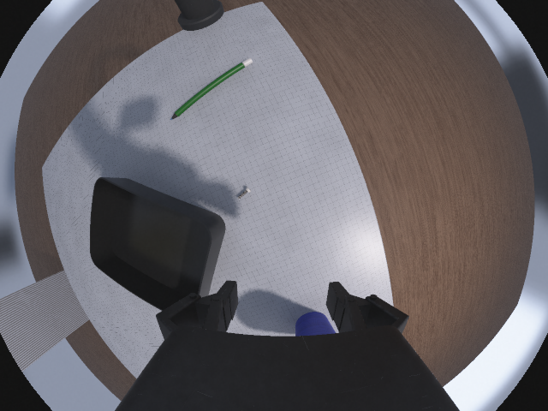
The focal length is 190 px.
> Distance between the spot at pixel (98, 324) and the bin at (153, 241) please
A: 854 mm
B: 188 mm
C: 401 mm
C: 401 mm
> what is distance of the bolt at (244, 193) to the camera
A: 236 mm
B: 447 mm
A: 236 mm
> I want to know how far the bin at (153, 241) is from the camera.
A: 26 mm
B: 55 mm
C: 117 mm
D: 246 mm
D: 246 mm
> Which sits in front relative to the camera, the spot at pixel (298, 33) or the pen at (211, 86)?
A: the pen at (211, 86)
B: the spot at pixel (298, 33)
A: the pen at (211, 86)
> So how far away from us is the spot at pixel (134, 349) in this picture?
A: 89 mm
B: 277 mm
C: 130 mm
D: 190 mm
B: 277 mm
> Depth reading at the spot at pixel (364, 110)?
A: 3090 mm
B: 483 mm
C: 896 mm
D: 1664 mm
C: 896 mm
